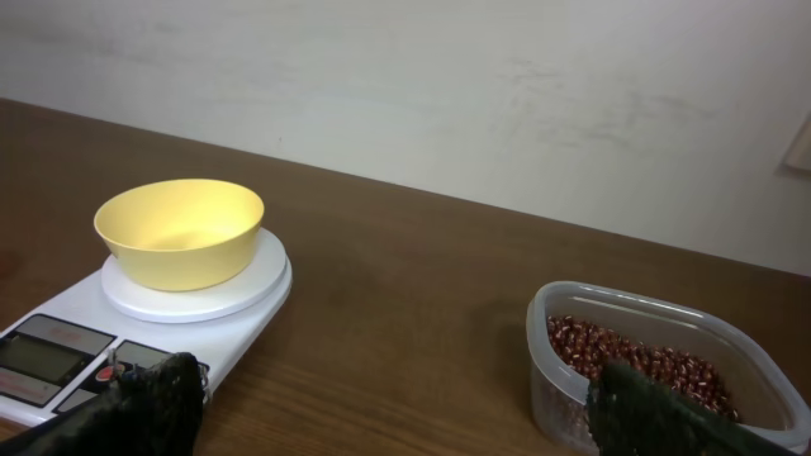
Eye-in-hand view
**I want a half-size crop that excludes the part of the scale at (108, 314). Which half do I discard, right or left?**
left

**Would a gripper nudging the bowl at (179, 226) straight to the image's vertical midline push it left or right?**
right

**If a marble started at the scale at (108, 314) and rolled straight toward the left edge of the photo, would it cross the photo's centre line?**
no

